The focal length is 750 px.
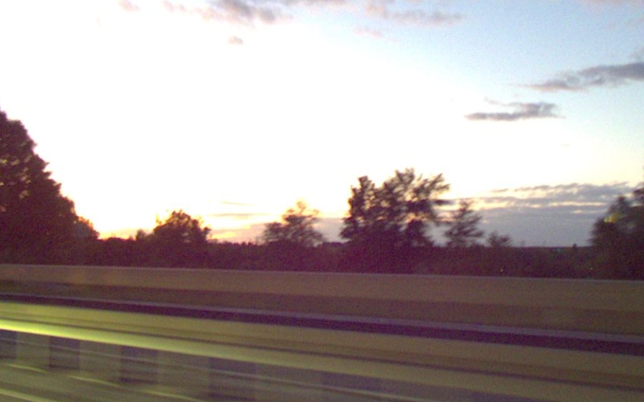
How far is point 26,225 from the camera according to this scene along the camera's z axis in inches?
1865

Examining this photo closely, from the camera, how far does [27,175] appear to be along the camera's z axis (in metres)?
51.2

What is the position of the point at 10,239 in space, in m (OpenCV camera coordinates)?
(-19.98, 2.44, 47.26)

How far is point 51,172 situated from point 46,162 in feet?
2.44

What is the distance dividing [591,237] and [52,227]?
178 feet

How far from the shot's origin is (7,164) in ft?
165

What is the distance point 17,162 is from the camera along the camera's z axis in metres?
53.4

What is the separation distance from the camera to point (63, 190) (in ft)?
179

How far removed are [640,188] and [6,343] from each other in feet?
257

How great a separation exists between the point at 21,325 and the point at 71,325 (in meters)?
0.91

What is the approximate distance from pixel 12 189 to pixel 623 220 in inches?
2298

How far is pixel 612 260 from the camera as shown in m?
78.4

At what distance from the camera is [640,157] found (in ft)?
266

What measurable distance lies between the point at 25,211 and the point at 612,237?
183ft

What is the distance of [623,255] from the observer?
7459cm

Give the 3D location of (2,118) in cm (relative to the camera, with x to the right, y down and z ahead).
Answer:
(-2186, -546, 5064)

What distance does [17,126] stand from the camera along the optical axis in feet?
170

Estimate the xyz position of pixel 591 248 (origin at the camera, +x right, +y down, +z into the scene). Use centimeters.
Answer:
(2729, 472, 7746)
